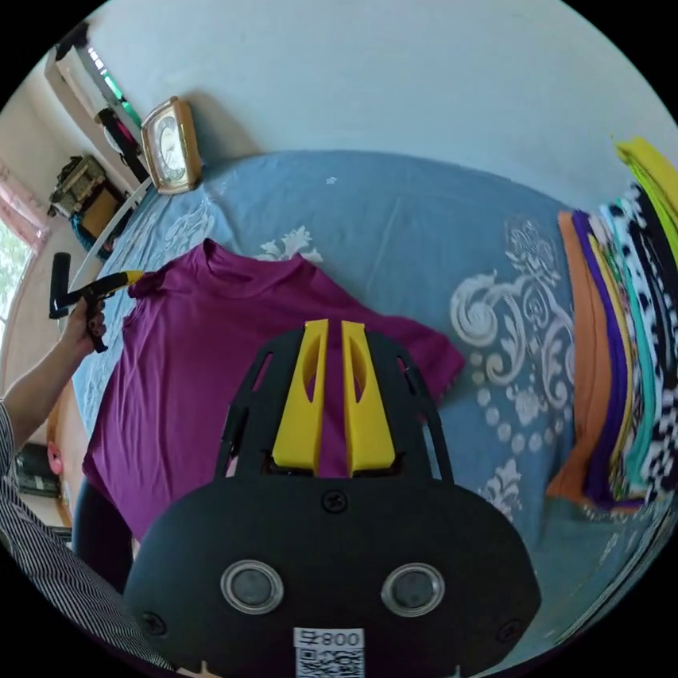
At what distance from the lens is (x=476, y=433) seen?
31.1 cm

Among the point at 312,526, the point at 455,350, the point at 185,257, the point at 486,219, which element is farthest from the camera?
the point at 185,257

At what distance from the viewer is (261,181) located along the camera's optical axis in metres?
0.673

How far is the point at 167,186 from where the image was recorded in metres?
0.925

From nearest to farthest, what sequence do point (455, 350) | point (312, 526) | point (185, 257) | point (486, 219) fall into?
1. point (312, 526)
2. point (455, 350)
3. point (486, 219)
4. point (185, 257)

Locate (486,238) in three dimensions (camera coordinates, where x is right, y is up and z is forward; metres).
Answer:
(0.337, 0.226, 0.414)

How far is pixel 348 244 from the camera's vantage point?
486 mm

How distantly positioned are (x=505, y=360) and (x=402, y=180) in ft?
1.735

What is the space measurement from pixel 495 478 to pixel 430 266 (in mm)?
415

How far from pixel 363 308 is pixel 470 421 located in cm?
27.4

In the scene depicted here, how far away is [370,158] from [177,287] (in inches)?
29.45

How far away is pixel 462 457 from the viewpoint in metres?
0.304

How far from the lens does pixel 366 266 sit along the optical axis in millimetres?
457

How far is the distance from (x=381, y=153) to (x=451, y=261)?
492mm

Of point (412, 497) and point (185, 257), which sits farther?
point (185, 257)

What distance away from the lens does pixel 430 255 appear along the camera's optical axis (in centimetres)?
43.2

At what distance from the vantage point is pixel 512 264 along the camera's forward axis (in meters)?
0.384

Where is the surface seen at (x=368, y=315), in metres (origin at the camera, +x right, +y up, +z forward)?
(0.053, 0.042, 0.400)

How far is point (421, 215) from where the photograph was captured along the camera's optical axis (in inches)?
18.39

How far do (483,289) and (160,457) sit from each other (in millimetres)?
844

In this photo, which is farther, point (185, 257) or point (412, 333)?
point (185, 257)

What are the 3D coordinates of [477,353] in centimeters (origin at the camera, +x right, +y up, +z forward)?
(24.5, -2.7, 35.3)

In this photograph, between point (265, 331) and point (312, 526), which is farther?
point (265, 331)
